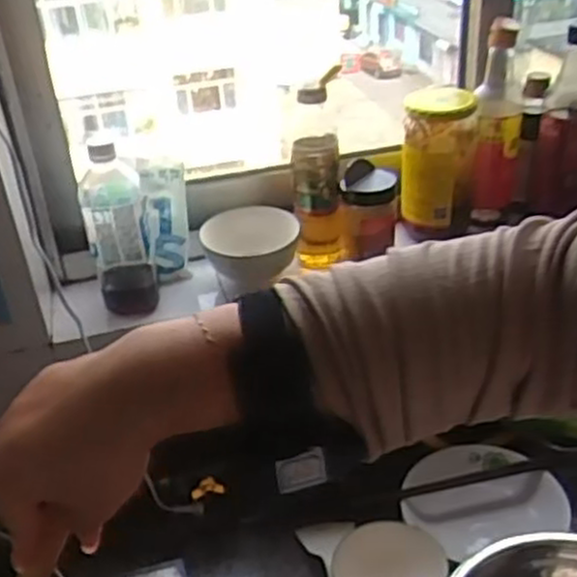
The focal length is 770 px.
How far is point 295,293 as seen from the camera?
376 millimetres

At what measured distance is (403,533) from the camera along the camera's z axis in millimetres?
803

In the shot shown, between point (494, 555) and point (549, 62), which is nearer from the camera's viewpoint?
point (494, 555)

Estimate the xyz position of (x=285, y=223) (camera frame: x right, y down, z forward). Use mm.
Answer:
(-4, -78, 920)

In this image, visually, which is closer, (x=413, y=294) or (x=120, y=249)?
(x=413, y=294)

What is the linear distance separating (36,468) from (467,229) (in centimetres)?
72.4

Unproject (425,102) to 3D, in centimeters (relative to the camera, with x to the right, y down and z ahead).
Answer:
(16.0, -21.7, 90.5)

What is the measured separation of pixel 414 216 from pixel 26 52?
0.48 meters

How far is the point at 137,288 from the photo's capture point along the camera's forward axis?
86.6cm

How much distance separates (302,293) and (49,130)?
611 mm

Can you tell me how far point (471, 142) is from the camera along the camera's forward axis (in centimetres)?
93.7

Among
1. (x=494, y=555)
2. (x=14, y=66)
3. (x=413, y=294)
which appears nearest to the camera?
(x=413, y=294)

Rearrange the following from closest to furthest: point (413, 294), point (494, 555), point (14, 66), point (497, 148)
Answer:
point (413, 294), point (494, 555), point (14, 66), point (497, 148)

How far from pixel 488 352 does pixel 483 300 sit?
25 millimetres

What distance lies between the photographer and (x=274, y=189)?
0.98m

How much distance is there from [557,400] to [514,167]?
64.3cm

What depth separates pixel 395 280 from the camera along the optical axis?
1.222 feet

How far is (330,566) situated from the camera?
793 mm

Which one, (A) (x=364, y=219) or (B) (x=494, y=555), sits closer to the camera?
(B) (x=494, y=555)

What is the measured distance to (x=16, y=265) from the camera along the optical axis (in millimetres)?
785

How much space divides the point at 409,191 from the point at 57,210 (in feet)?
1.39

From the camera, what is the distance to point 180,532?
87.4cm

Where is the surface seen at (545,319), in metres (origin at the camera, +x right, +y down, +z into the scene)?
(0.123, 0.015, 0.368)
